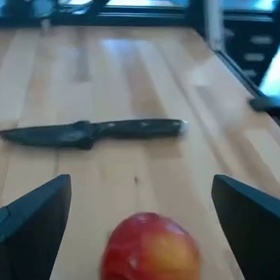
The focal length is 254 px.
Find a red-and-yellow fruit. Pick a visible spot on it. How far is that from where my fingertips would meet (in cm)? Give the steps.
Where the fingertips would meet: pixel (146, 186), depth ≈ 11.0 cm
Red-and-yellow fruit: pixel (153, 248), depth ≈ 13.8 cm
Ahead = object depth - fingertip depth = 13.8 - 11.0 = 2.8 cm
Right of the fingertips ≈ 0.6 cm
Down from the fingertips ≈ 3.9 cm
Straight-line distance = √(ahead² + right² + down²) = √(2.8² + 0.6² + 3.9²) = 4.8 cm
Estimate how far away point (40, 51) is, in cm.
41.8
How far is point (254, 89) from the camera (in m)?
0.376
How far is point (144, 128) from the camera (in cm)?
27.9
